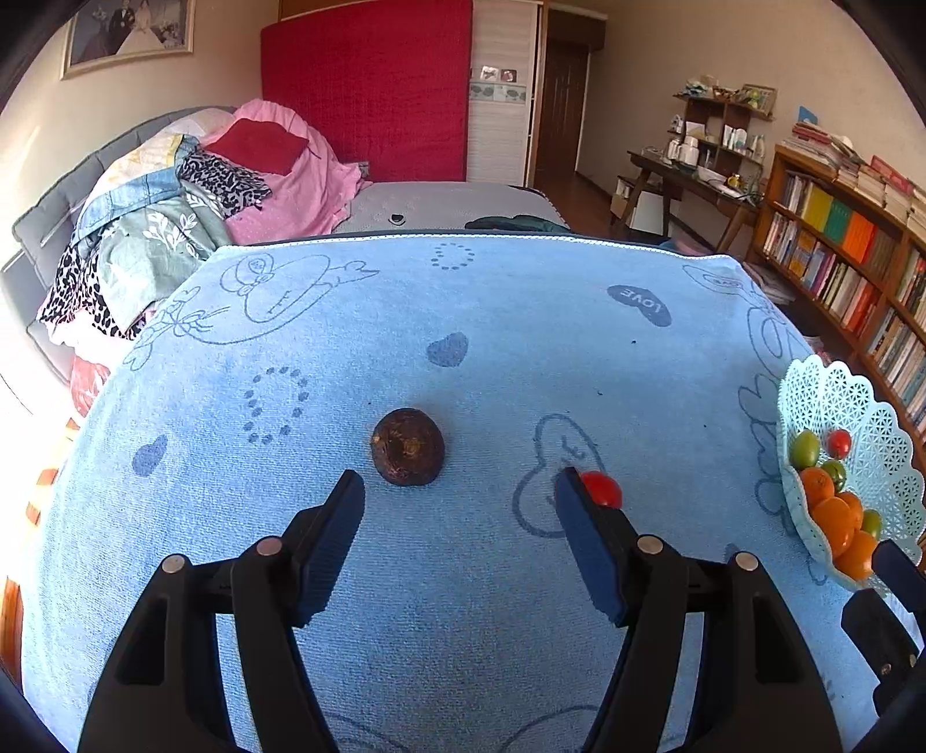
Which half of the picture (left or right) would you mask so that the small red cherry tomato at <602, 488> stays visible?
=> Left.
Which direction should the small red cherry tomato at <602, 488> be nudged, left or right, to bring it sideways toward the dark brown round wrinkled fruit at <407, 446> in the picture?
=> Left.
